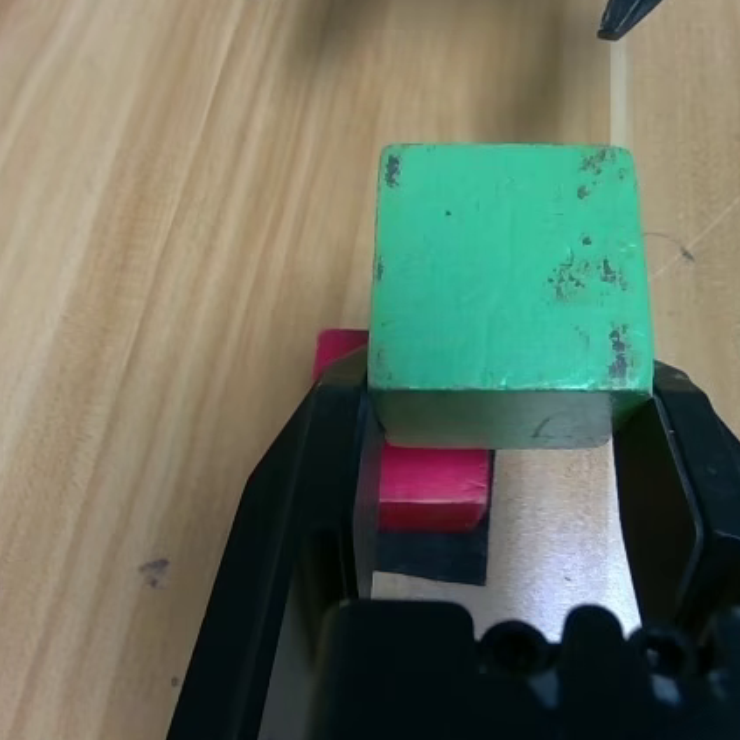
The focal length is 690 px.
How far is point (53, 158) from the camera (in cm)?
22.1
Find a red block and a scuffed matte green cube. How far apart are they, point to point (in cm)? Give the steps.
Red block: at (434, 487), depth ≈ 14.4 cm
Scuffed matte green cube: at (511, 336), depth ≈ 9.2 cm
Gap in the image plane ≈ 3.3 cm
Depth gap = 14.4 − 9.2 = 5.2 cm
Distance = √(gap in the image plane² + depth gap²) = √(3.3² + 5.2²) = 6.2 cm
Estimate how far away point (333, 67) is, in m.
0.24
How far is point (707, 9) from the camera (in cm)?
26.9
